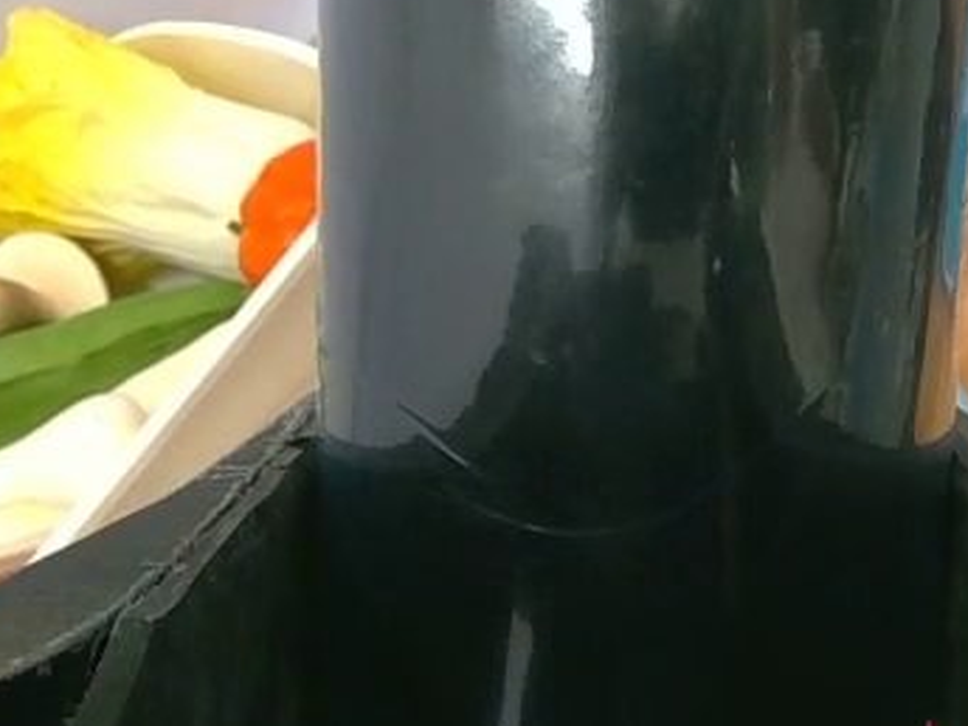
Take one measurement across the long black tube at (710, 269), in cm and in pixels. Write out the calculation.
Actual size ≈ 5.7 cm
Endpoints: (324, 265), (946, 273)
Apparent size = √((946 - 324)² + (273 - 265)²) = 622 px
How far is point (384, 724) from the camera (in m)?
0.11
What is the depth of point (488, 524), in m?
0.10
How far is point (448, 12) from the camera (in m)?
0.10
